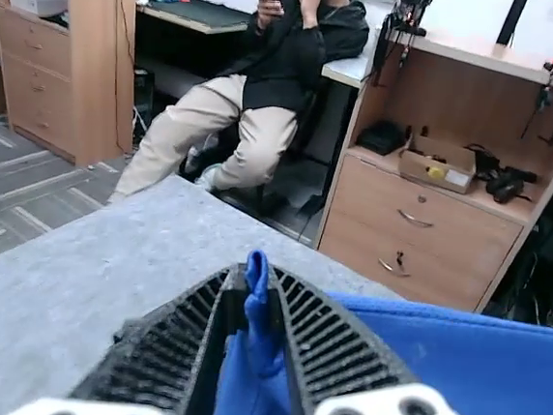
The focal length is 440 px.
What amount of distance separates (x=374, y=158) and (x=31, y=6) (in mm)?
1485

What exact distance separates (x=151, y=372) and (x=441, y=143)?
1254mm

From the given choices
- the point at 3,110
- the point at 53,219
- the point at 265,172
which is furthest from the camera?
the point at 3,110

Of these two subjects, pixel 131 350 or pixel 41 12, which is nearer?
pixel 131 350

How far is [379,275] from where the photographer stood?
4.234 feet

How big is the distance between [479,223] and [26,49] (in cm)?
176.9

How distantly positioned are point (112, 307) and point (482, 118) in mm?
1030

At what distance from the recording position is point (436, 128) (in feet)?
4.039

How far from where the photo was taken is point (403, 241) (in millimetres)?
1200

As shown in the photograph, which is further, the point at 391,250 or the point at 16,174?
the point at 16,174

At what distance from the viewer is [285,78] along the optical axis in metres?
1.313

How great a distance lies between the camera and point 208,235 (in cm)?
67.5

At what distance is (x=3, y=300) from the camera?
0.511 meters

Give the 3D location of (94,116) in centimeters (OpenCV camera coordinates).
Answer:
(-76.8, -38.3, 184.3)

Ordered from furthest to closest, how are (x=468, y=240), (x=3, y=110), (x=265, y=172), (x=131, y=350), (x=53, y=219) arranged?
1. (x=3, y=110)
2. (x=53, y=219)
3. (x=265, y=172)
4. (x=468, y=240)
5. (x=131, y=350)

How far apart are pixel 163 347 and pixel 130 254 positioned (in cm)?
54.9

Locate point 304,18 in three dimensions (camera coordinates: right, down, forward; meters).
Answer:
(0.076, -0.518, 1.200)

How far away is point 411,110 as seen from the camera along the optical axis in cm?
123.9

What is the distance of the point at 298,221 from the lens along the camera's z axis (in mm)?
1654

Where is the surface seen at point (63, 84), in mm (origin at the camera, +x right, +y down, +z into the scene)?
(-840, -484, 1722)

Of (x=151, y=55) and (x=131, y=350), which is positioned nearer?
(x=131, y=350)

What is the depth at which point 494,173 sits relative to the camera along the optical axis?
45.60 inches

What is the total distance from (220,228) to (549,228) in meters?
1.111
